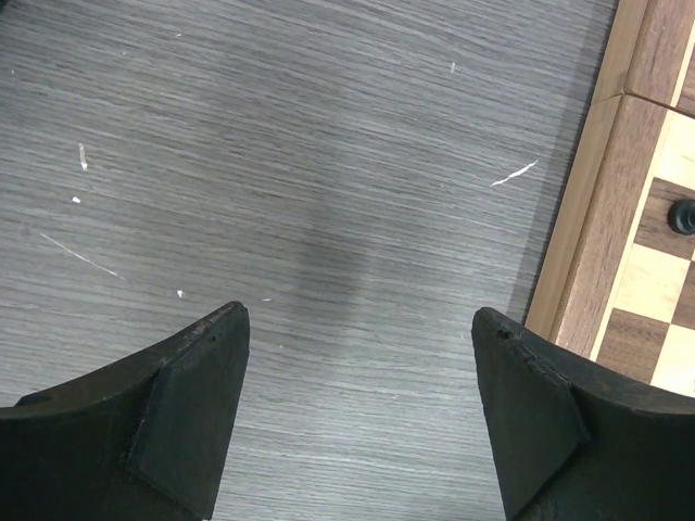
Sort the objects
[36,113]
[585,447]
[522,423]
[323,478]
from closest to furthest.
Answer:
1. [585,447]
2. [522,423]
3. [36,113]
4. [323,478]

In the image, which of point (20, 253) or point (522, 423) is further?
point (20, 253)

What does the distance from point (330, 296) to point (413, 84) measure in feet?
0.332

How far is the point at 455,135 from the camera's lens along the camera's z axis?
210 mm

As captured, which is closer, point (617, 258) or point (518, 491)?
point (518, 491)

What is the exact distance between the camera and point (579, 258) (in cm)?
19.6

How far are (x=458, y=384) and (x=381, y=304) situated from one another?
0.055 meters

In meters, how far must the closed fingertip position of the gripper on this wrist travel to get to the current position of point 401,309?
0.069

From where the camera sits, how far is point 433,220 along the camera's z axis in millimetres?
213

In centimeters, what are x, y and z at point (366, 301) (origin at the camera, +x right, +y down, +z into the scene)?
(0.9, 1.8, 21.3)

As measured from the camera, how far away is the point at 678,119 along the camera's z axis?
193 millimetres

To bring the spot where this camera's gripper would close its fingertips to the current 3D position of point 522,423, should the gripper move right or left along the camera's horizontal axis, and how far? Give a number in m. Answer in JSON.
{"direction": "right", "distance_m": 0.034}

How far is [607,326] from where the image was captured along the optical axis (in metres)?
0.199

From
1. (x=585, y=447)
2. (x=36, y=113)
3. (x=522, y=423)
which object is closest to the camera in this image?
(x=585, y=447)

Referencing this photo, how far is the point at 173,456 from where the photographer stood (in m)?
0.093

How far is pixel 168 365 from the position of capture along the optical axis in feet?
0.308

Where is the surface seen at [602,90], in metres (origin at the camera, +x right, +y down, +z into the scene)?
(0.116, -0.077, 0.207)

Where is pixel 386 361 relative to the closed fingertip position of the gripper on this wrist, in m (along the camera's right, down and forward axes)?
(0.014, 0.028, 0.067)

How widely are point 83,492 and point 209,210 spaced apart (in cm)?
14.8

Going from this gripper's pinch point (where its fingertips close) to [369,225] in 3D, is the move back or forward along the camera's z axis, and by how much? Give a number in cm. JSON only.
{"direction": "forward", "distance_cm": 6.1}

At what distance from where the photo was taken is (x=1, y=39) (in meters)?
0.187

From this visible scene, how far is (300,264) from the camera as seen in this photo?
0.208 meters

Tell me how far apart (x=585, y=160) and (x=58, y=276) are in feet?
0.764

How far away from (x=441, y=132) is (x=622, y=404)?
0.164 metres

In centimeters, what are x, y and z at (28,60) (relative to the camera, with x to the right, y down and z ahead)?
(-12.5, -7.9, 18.8)

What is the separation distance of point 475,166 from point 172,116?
0.133 meters

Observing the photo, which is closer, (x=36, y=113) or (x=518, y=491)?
(x=518, y=491)
